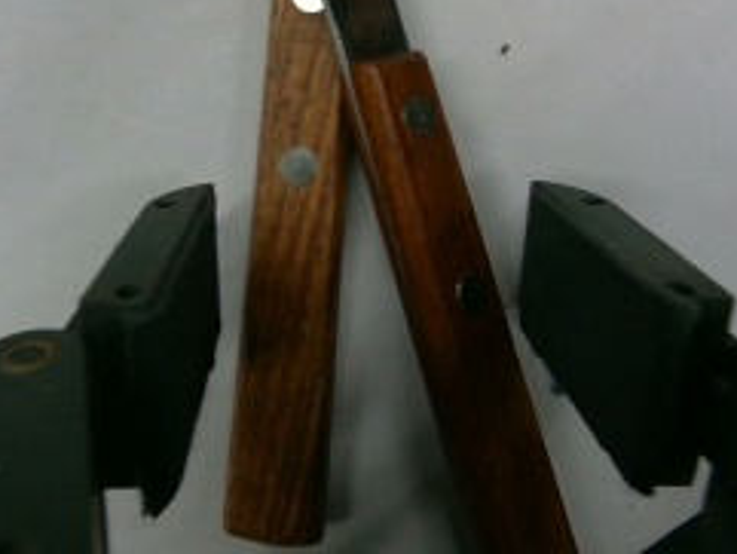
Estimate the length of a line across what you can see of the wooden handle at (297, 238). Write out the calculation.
Physical size: about 1.4 cm
Opposite edges: (252, 234), (341, 242)
Size in pixels = sqrt((341 - 252)^2 + (242 - 234)^2) = 89 px
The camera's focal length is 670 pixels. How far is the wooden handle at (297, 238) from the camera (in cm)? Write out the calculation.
Depth = focal length * physical size / size in pixels = 670 * 1.4 / 89 = 10.5 cm
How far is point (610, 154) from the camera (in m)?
0.111
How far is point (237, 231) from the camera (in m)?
0.116
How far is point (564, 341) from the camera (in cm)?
8.5
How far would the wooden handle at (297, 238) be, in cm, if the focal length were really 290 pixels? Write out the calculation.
Depth = focal length * physical size / size in pixels = 290 * 1.4 / 89 = 4.6 cm
